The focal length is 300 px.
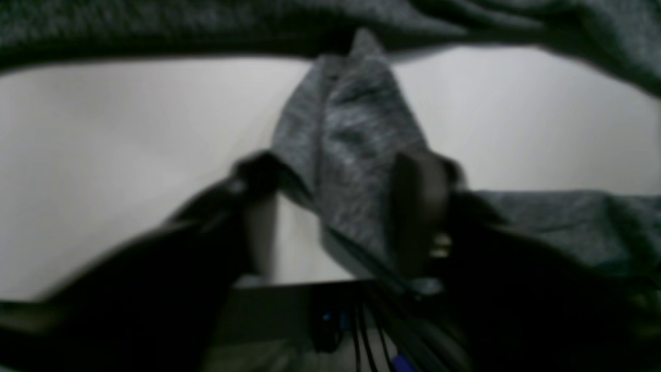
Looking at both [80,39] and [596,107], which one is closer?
[80,39]

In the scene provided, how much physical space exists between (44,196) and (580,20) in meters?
0.24

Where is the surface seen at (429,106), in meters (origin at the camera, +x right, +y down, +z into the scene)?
(0.046, -0.037, 0.138)

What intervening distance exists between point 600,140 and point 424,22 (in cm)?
12.0

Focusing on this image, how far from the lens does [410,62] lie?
0.443ft

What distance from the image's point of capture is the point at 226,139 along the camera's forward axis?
0.12 metres

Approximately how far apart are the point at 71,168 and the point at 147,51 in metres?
0.05

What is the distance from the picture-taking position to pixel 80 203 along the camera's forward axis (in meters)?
0.11

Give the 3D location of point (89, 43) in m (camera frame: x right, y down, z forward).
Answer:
(-0.081, -0.048, 0.102)

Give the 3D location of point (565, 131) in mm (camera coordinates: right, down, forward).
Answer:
(124, -29, 153)

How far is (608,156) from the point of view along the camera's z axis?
0.16m

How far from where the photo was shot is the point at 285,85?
0.375ft

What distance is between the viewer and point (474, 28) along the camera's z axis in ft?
0.45

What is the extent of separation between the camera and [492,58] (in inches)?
5.63

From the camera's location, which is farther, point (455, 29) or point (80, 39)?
point (455, 29)

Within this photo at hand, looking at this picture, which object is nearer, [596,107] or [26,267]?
[26,267]

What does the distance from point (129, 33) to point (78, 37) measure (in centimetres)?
1.6

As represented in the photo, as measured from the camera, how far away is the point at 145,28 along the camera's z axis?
10.3 cm

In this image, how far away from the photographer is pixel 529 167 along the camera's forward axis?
0.15 meters

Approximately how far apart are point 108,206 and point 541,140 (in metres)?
0.20

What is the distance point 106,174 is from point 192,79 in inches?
1.79
